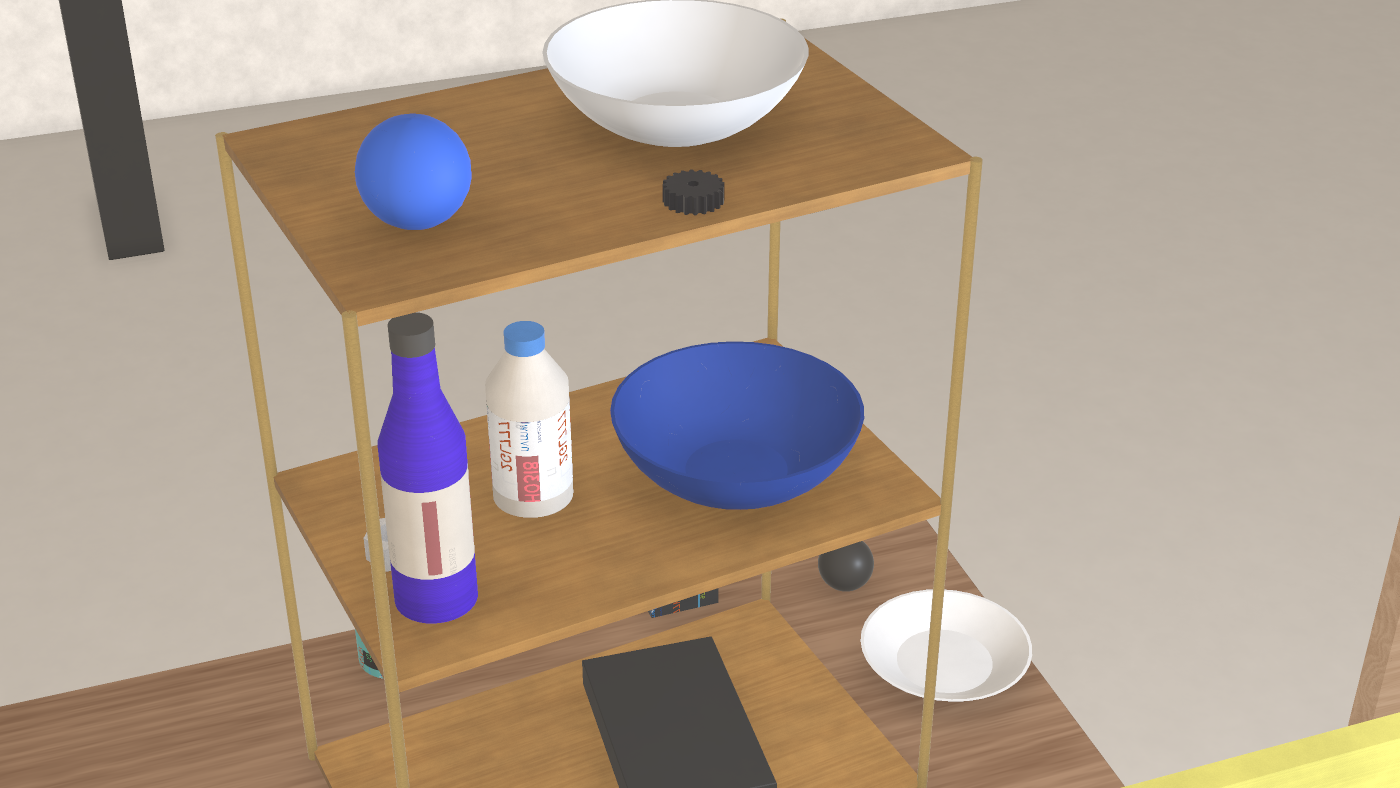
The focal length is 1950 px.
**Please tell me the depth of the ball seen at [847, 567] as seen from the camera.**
186 centimetres.

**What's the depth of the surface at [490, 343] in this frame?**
398 centimetres.

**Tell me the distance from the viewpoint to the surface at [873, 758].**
169 centimetres.

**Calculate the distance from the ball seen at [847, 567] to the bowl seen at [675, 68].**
61 centimetres.

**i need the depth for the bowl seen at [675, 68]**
144 centimetres.

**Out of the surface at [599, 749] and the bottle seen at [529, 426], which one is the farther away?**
The surface at [599, 749].

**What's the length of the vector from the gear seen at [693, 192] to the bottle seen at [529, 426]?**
26 centimetres.

